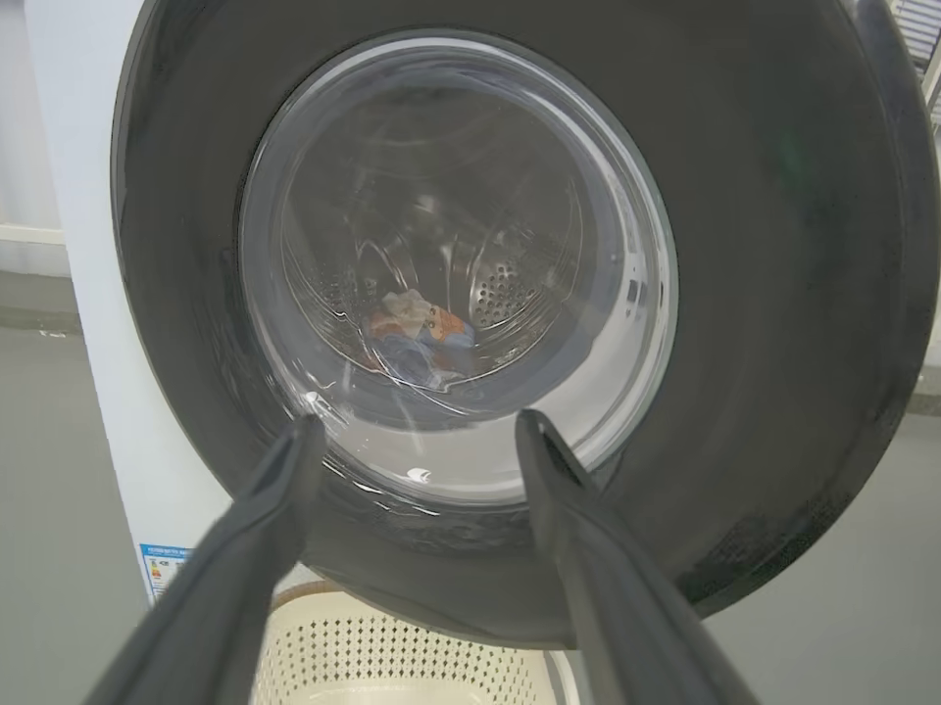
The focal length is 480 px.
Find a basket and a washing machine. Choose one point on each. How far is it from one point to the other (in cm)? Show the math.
Basket: at (345, 657), depth ≈ 50.2 cm
Washing machine: at (480, 150), depth ≈ 36.5 cm
Gap in the image plane ≈ 50.2 cm
Depth gap = 50.2 − 36.5 = 13.7 cm
Distance = √(gap in the image plane² + depth gap²) = √(50.2² + 13.7²) = 52.0 cm
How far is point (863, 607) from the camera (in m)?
0.646
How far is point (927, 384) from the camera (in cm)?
109.1
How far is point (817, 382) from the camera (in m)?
0.199
